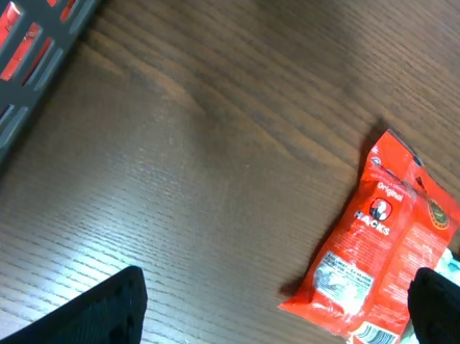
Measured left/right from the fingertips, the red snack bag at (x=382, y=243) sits 3.3 in to the right.
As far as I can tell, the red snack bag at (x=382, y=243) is 10.3 in from the camera.
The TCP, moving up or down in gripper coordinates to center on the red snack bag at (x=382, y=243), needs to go 3.8 in down.
